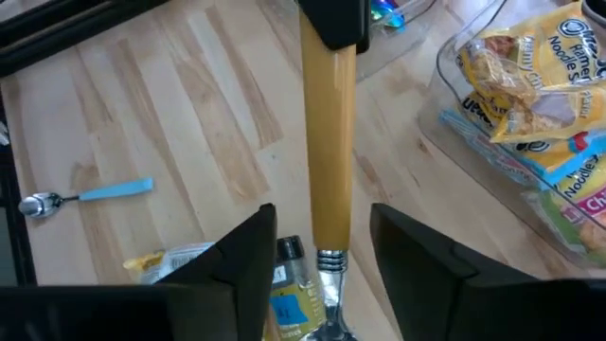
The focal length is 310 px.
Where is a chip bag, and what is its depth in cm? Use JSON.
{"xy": [533, 65], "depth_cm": 25.8}
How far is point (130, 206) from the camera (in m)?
0.353
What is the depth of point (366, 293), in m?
0.302
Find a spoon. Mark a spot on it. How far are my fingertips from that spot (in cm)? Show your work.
Where the fingertips would meet: pixel (331, 222), depth: about 10.9 cm
Spoon: pixel (39, 206), depth: about 34.7 cm
Forward = object depth - fingertip depth = 34.7 - 10.9 = 23.8 cm
Right of the fingertips: about -30.9 cm
Down from the fingertips: about 2.4 cm
Distance = sqrt(forward^2 + right^2 + down^2) = sqrt(23.8^2 + (-30.9)^2 + 2.4^2) = 39.1 cm
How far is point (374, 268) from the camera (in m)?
0.308
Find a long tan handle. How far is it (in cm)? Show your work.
Position in the image: (329, 65)
Edges: (328, 50), (340, 249)
Size in the image = sqrt((340 - 328)^2 + (249 - 50)^2) = 199 px
Real size: about 6.6 cm
Distance = focal length * real size / size in the image = 310 * 6.6 / 199 = 10.3 cm
